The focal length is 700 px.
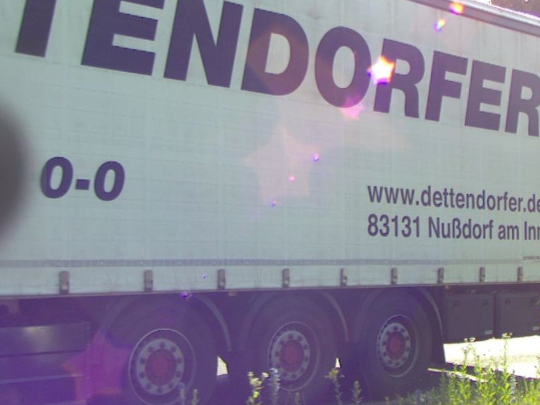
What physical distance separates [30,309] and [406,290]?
12.1 ft

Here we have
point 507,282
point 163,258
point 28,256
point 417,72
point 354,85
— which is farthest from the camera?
point 507,282

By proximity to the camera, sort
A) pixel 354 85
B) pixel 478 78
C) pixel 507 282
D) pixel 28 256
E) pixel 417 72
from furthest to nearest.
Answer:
pixel 507 282, pixel 478 78, pixel 417 72, pixel 354 85, pixel 28 256

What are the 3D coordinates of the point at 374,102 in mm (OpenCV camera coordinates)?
(982, -895, 6772)

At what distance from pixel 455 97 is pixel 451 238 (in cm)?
140

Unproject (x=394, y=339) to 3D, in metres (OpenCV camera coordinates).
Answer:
(1.23, 1.31, 6.97)

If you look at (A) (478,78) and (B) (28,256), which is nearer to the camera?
(B) (28,256)

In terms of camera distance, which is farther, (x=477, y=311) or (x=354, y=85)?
(x=477, y=311)

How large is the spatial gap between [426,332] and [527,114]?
9.15 ft

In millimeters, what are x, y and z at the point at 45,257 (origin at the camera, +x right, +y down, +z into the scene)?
(-1571, 367, 4796)

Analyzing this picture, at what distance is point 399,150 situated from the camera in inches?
274

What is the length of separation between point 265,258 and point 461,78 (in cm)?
307

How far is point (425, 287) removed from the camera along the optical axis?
804 cm

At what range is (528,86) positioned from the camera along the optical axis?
27.3 ft

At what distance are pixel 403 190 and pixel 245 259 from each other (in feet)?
6.20

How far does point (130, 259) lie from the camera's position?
521 cm

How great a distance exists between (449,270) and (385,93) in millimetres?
1901

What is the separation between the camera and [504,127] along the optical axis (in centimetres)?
801

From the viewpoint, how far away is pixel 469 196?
760 cm

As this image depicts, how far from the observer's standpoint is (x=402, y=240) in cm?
696

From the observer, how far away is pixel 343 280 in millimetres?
6546

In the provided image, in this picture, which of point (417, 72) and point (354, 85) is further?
point (417, 72)

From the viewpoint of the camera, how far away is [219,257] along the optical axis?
569 cm
